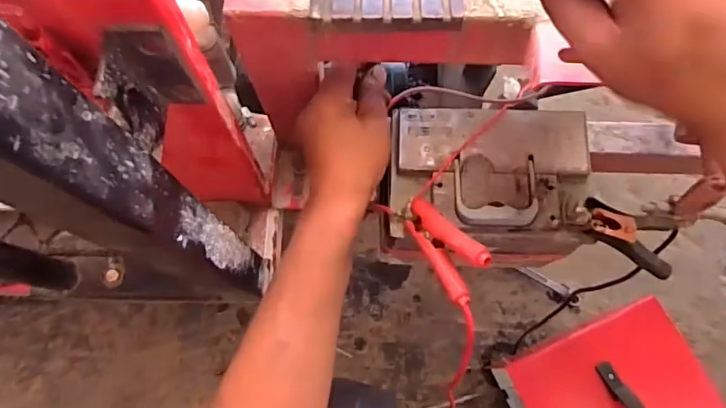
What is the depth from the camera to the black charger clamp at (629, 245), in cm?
46.0
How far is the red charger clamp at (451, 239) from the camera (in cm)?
42.6
